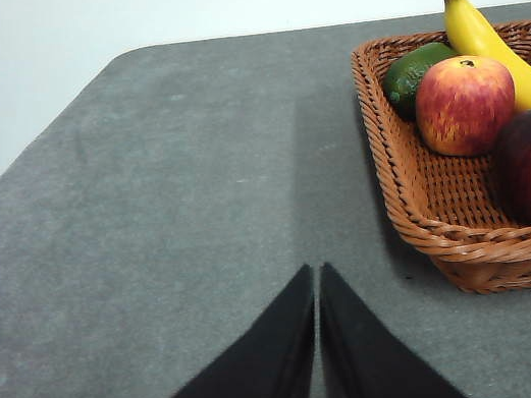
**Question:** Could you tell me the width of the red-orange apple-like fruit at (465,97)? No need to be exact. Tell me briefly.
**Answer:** roughly 7cm

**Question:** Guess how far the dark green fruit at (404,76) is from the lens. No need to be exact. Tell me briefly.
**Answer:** Its depth is about 38cm.

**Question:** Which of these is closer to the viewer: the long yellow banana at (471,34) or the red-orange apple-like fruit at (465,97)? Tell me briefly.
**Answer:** The red-orange apple-like fruit, by the look of it.

